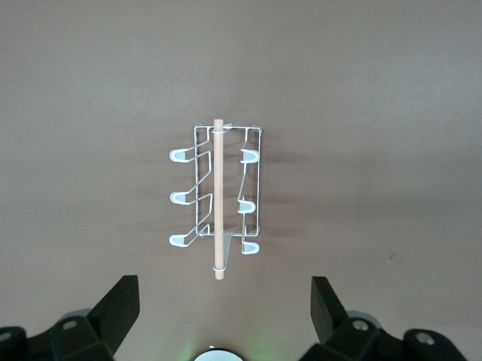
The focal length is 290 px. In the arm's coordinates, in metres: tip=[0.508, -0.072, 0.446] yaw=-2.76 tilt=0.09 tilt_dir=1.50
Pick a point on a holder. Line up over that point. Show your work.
Holder: pixel (248, 206)
Going straight down, the gripper lands at: (246, 178)
Gap right in the image ≈ 0.005 m
Gap up in the image ≈ -0.022 m
Image right, in the arm's axes = (cos(yaw), sin(yaw)) = (cos(-2.76), sin(-2.76)) = (-0.928, -0.372)
Image up, in the arm's axes = (-sin(yaw), cos(yaw)) = (0.372, -0.928)
Move = gap right × image right + gap up × image up = 0.005 × (-0.928, -0.372) + (-0.022) × (0.372, -0.928) = (-0.013, 0.019) m
New position = tip + move = (0.508, -0.072) + (-0.013, 0.019) = (0.495, -0.053) m
Distance to move = √((-0.013)² + 0.019²) = 0.023 m
Lined up before moving (within 0.02 m)? 0.023 ≥ 0.02, so no
